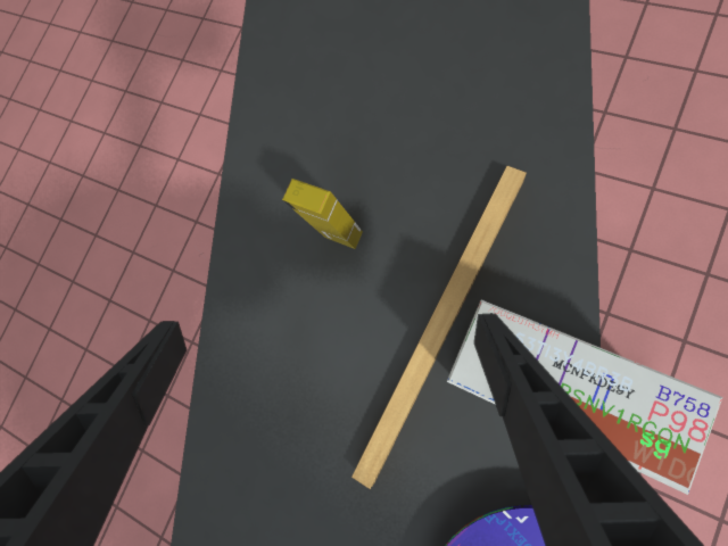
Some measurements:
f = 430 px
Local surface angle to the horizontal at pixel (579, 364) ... 0 degrees
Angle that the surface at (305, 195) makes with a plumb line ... 90 degrees
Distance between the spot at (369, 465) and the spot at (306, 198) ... 12.6 centimetres
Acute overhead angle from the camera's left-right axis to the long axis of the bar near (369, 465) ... 62 degrees
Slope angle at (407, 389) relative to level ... 0 degrees
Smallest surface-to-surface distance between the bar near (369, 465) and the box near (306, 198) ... 5.4 centimetres
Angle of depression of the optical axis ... 73 degrees
